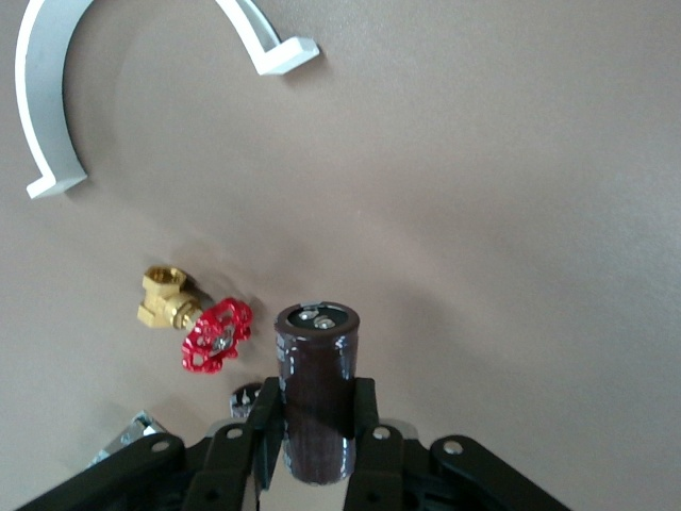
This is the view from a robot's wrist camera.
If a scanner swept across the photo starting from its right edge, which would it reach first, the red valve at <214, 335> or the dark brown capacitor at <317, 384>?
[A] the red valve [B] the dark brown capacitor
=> B
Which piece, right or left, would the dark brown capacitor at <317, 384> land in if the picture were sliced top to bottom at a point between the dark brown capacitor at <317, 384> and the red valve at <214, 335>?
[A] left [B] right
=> B
